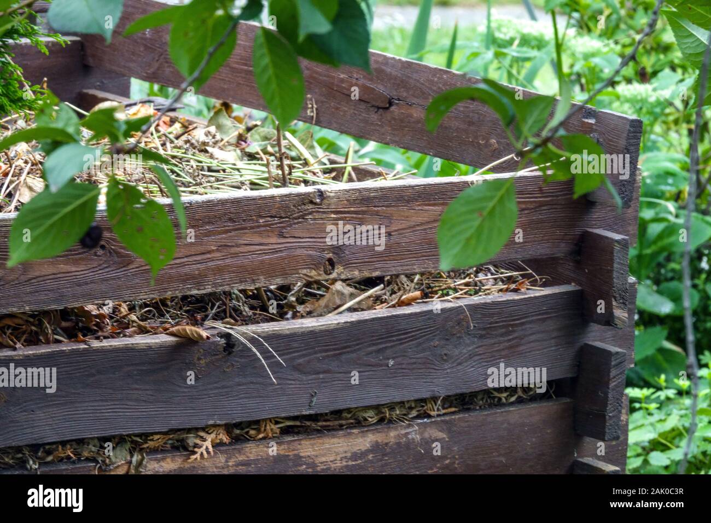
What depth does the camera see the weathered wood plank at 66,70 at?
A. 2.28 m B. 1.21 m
A.
